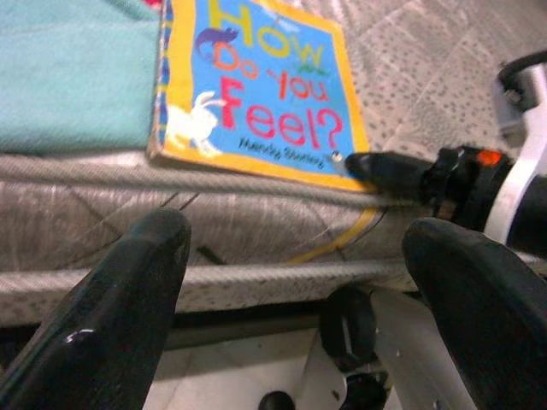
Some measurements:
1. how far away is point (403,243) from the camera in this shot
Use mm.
106 millimetres.
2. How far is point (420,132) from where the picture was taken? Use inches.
13.5 inches, roughly.
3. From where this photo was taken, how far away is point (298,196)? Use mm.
It's 230 millimetres away.
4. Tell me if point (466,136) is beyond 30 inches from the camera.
No
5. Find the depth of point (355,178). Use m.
About 0.258 metres.
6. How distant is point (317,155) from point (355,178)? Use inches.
Best guess: 1.3 inches.
